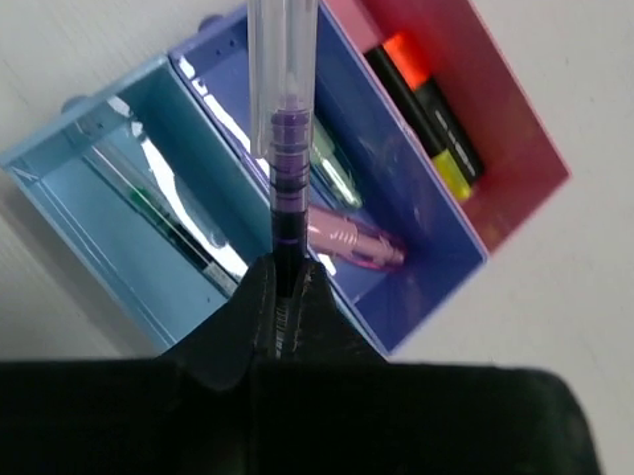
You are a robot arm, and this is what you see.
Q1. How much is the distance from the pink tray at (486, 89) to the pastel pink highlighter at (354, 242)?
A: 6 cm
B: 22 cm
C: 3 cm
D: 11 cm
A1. D

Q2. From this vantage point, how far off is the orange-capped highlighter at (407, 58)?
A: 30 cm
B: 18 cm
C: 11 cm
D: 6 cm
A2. A

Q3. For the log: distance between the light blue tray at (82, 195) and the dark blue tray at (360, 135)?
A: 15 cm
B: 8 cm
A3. A

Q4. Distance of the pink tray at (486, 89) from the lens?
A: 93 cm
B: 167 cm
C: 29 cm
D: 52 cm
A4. C

